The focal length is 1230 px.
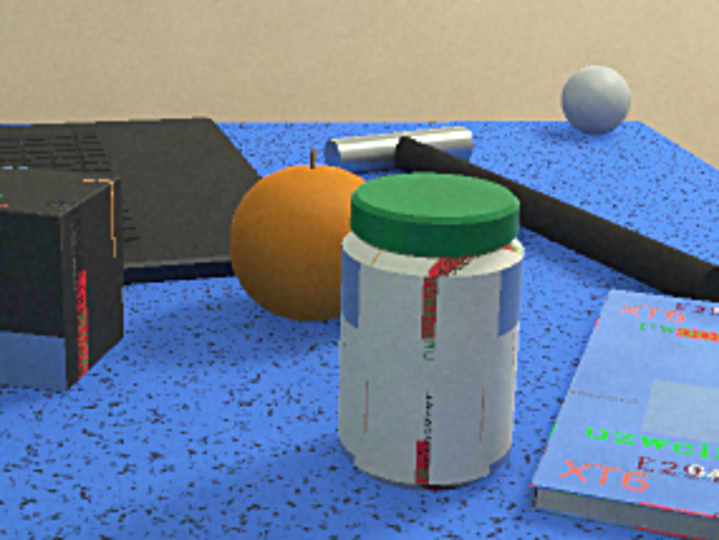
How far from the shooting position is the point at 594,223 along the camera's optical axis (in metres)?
0.691

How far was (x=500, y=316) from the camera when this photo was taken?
1.430ft

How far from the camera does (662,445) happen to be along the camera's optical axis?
18.50 inches

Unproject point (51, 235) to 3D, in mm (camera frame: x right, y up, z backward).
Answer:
(-125, 14, -501)

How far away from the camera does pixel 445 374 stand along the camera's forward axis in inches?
17.04

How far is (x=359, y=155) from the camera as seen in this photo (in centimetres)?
85.3

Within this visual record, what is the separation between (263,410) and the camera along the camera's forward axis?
0.514 meters

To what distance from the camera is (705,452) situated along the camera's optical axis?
1.525ft

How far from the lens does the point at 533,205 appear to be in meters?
0.733

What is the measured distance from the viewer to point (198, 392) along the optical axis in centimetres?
52.8
